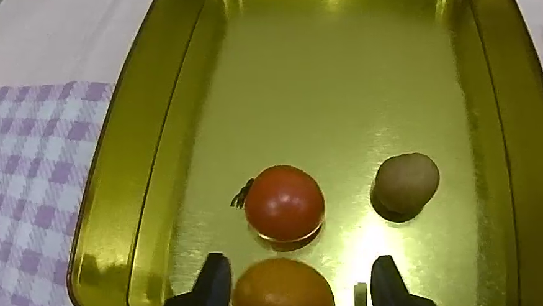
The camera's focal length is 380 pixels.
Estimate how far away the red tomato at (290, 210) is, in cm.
14.4
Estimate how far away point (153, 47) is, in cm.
16.5
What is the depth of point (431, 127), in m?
0.18
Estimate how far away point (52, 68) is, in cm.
21.7
